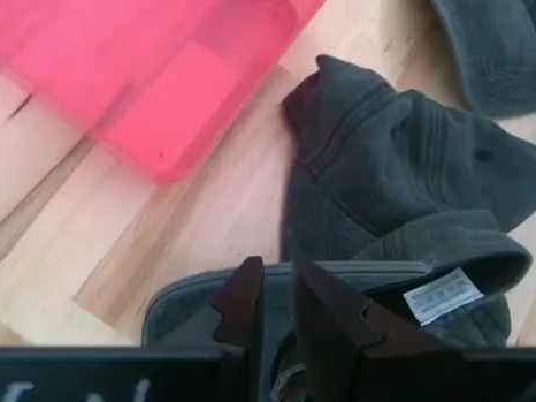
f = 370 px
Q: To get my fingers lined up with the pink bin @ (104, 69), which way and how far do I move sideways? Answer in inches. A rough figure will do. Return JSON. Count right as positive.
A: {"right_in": -4}
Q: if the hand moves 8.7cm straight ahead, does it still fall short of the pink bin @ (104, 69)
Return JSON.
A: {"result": true}
